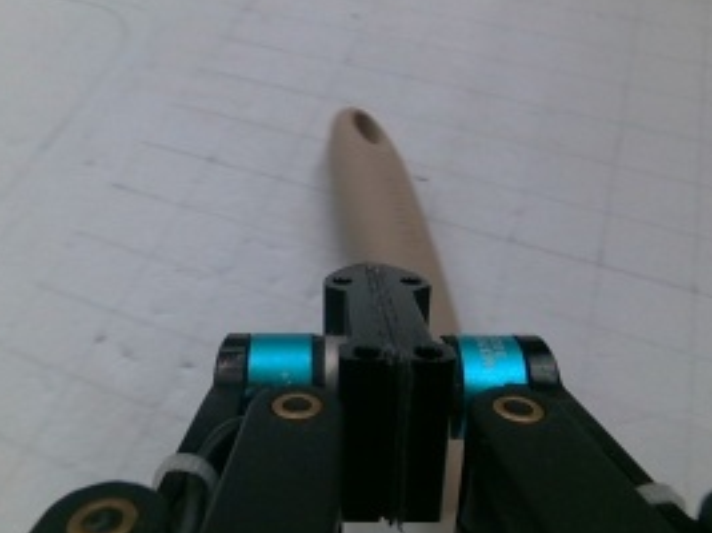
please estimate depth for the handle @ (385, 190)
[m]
About 0.165 meters from the camera.
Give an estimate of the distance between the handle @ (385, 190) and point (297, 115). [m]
It's about 0.049 meters.
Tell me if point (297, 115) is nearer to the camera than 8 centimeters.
No
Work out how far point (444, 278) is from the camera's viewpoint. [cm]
It's 15.4 centimeters away.
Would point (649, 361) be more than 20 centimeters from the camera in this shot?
No
